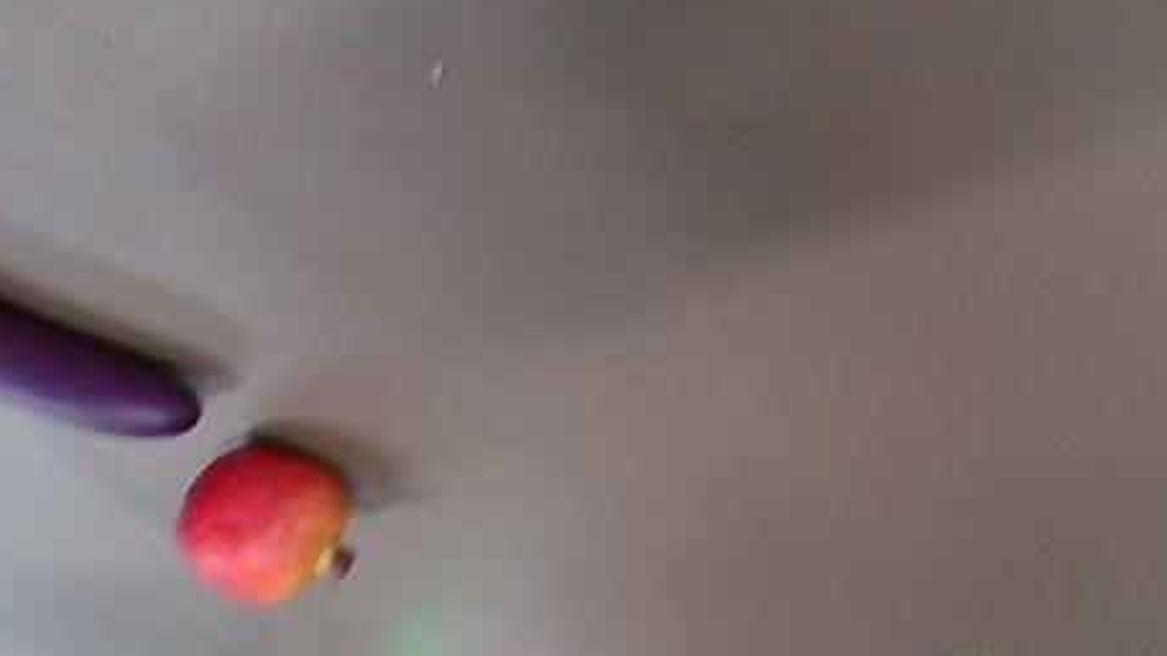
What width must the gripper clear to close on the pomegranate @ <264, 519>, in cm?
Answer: Somewhere near 8.0 centimeters.
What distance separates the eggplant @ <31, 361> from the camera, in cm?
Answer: The camera is 44.2 centimeters from the eggplant @ <31, 361>.
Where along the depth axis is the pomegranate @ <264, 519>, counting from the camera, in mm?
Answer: About 479 millimeters.
